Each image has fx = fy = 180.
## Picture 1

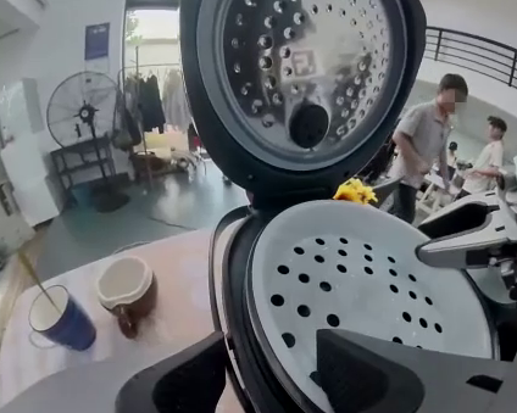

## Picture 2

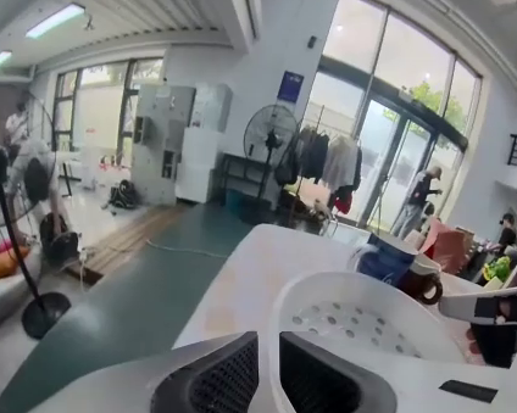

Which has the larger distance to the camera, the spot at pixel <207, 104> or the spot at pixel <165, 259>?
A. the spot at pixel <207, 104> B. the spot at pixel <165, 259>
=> A
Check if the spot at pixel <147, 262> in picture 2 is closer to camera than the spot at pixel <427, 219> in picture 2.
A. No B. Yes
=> B
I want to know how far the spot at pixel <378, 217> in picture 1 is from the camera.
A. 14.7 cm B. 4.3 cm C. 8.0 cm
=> A
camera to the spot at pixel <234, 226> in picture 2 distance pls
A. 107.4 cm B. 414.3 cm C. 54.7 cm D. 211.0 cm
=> D
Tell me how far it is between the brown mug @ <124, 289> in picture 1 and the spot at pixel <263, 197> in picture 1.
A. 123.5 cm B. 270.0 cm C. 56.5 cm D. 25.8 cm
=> D
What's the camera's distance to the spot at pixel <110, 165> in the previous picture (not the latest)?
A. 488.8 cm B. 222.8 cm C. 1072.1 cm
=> B
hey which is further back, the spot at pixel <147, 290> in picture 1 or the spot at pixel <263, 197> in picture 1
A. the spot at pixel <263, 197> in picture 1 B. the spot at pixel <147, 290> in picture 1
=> B
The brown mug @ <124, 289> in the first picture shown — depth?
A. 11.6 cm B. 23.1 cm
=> B
